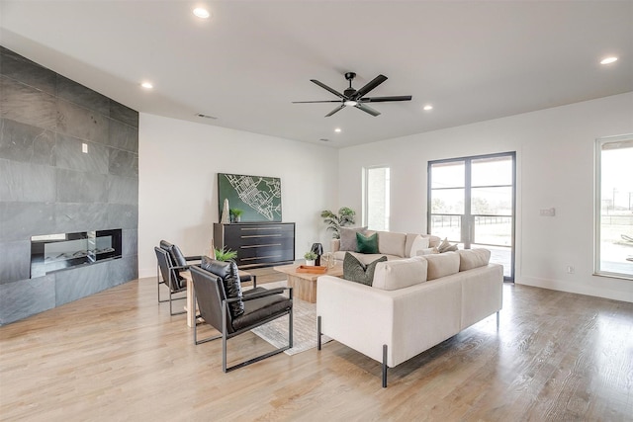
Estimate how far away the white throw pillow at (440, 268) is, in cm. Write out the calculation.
Edge pixels: (427, 268), (459, 260)
Actual span ≈ 33.1 cm
Span in pixels = √((459 - 427)² + (268 - 260)²) = 33 px
Focal length ≈ 300 px
Distance from the camera = focal length · actual span / span in pixels = 300 · 33.1 / 33 = 300.9 cm
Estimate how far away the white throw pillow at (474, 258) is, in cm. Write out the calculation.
Edge pixels: (459, 260), (490, 257)
Actual span ≈ 35.0 cm
Span in pixels = √((490 - 459)² + (260 - 257)²) = 31 px
Distance from the camera = focal length · actual span / span in pixels = 300 · 35.0 / 31 = 338.7 cm
